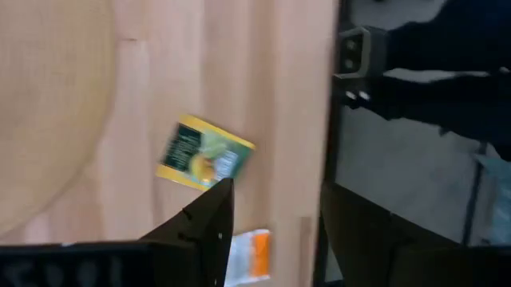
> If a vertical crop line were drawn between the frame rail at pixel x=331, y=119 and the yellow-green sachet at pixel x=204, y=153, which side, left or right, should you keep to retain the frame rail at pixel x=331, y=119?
Right.
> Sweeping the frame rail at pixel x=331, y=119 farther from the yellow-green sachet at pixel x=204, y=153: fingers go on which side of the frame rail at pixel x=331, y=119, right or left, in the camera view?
Left.
